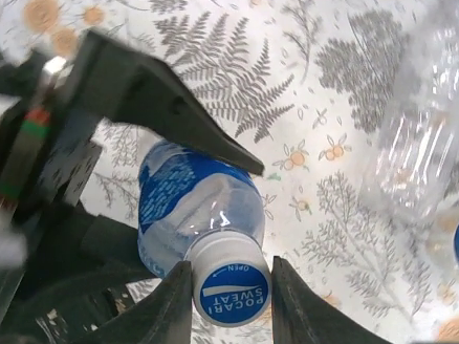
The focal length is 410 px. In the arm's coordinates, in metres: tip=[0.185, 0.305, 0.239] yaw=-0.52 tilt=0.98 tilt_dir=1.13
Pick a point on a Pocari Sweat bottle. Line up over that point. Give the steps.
Pocari Sweat bottle: at (201, 216)
Going straight down, the gripper lands at: (265, 261)
Offset right in the picture ≈ -0.017 m
Offset up in the picture ≈ 0.021 m
Picture right, in the arm's axes = (cos(yaw), sin(yaw)) = (cos(-0.52), sin(-0.52)) = (0.868, -0.497)
Picture up, in the arm's axes = (-sin(yaw), cos(yaw)) = (0.497, 0.868)
Move = offset right × picture right + offset up × picture up = -0.017 × (0.868, -0.497) + 0.021 × (0.497, 0.868) = (-0.004, 0.027) m
Goal = tip + move = (0.185, 0.305) + (-0.004, 0.027) = (0.181, 0.332) m
Distance to move = √((-0.004)² + 0.027²) = 0.027 m
Lined up before the move (within 0.02 m)? 0.027 ≥ 0.02, so no
